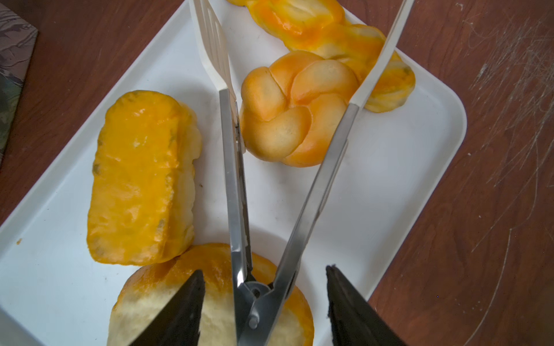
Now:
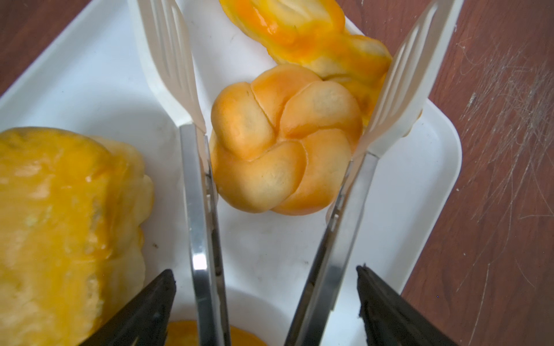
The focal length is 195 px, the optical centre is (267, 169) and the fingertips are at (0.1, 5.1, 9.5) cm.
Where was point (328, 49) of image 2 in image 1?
[329, 36]
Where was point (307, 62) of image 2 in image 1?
[314, 48]
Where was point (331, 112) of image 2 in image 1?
[328, 80]
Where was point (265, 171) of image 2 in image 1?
[278, 125]
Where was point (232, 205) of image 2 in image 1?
[255, 155]
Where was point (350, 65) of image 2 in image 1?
[348, 47]
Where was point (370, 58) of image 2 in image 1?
[363, 40]
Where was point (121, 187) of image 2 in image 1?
[185, 127]
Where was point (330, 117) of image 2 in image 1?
[328, 84]
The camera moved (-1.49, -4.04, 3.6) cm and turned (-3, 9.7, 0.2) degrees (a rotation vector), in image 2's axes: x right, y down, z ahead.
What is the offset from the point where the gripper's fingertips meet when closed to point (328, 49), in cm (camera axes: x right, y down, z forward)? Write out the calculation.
In image 1: (329, 36)
Lens distortion: small
With the camera's turn undone = (329, 36) rotated by (3, -9.7, -0.2) degrees = (295, 26)
Shift in x = 295 − 328 = -33 px
Pixels from centre = 295 − 267 = 28 px
Depth = (focal length × move right − pixels from centre × move ahead) ÷ shift = (195 × (-1.49) − 28 × 3.6) ÷ (-33) = (-290.55 − 100.8) ÷ (-33) = -391.35 ÷ (-33) = 11.9 cm
Right of the camera ≈ 3.8 cm
Down from the camera ≈ -6.9 cm
From the fingertips = (right, down, depth) − fingertips = (3.8, -6.9, 11.9) − (0.1, 5.1, 9.5) = (3.7, -12.0, 2.4) cm
Between the fingers? no
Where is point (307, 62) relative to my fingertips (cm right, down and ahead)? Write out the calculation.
In image 1: (314, 48)
Lens distortion: small, but non-square pixels can throw off triangulation
Estimated depth ≈ 12.3 cm
Right of the camera ≈ 2.6 cm
Down from the camera ≈ -6.3 cm
From the fingertips = (right, down, depth) − fingertips = (2.6, -6.3, 12.3) − (0.1, 5.1, 9.5) = (2.5, -11.4, 2.8) cm
Between the fingers? no
